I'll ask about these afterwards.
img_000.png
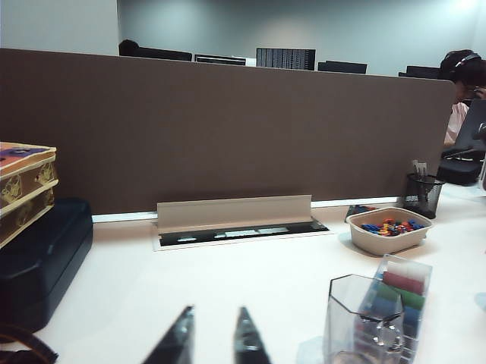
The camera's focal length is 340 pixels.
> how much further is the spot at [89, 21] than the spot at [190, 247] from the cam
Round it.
136 cm
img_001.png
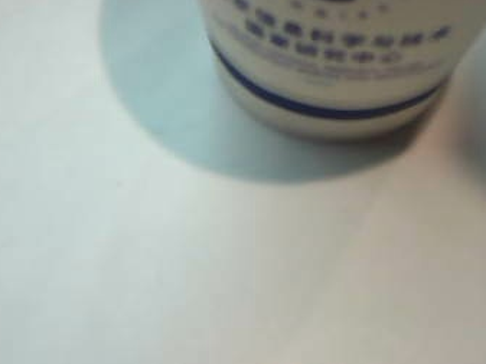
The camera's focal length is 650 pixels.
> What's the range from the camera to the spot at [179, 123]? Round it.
13 cm
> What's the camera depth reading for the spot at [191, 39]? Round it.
14 cm
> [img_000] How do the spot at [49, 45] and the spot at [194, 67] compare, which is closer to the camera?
The spot at [194, 67]
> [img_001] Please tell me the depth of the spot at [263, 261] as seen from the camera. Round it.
12 cm
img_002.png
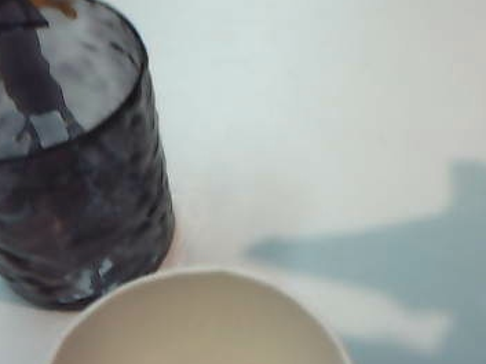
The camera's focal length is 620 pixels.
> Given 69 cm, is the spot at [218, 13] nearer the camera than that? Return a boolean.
True
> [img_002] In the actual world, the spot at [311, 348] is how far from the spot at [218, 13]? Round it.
25 cm
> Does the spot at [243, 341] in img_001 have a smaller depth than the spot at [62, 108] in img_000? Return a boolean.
True
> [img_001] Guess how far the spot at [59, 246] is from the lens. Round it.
12 cm
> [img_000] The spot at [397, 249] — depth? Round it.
69 cm
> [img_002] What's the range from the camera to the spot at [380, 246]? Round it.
26 cm
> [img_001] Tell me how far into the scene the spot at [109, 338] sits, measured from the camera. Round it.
12 cm
